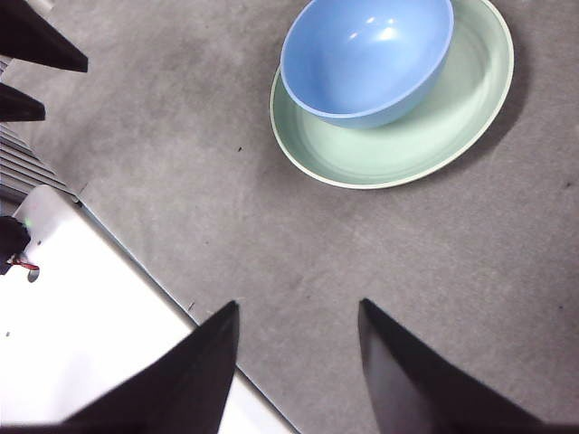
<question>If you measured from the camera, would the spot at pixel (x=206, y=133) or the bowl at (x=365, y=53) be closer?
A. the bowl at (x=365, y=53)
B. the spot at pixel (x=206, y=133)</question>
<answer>A</answer>
